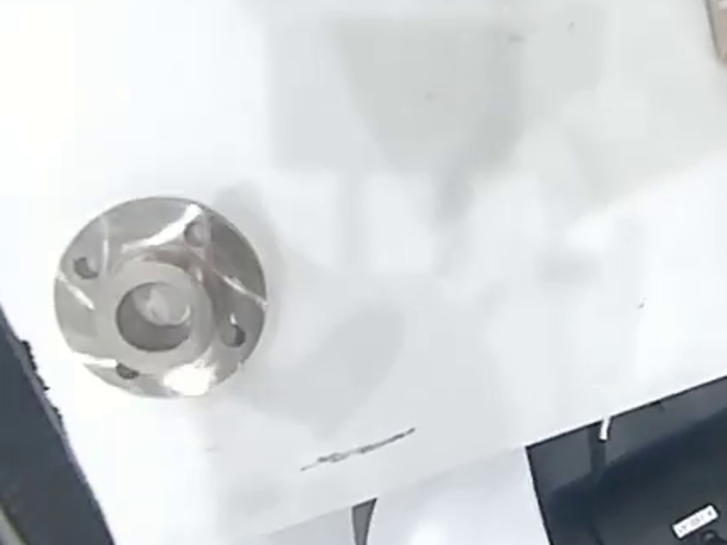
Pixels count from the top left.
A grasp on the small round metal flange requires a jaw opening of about 5.7 cm.
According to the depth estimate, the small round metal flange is 21.8 cm from the camera.
